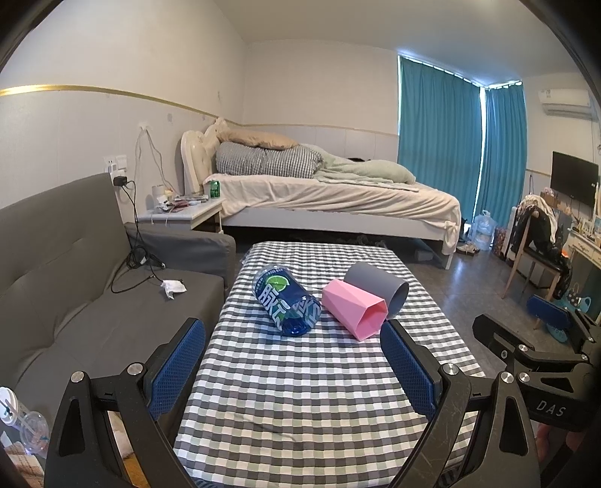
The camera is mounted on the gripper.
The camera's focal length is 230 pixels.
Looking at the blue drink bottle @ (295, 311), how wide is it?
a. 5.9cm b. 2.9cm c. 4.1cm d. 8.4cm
a
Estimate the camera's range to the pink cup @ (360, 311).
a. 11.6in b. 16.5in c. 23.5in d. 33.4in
a
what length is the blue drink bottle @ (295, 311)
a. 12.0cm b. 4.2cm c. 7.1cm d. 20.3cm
a
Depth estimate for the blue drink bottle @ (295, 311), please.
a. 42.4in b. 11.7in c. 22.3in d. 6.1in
b
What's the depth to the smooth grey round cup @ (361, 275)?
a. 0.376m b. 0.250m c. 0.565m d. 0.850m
a
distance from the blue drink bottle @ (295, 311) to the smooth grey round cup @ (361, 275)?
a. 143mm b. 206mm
a
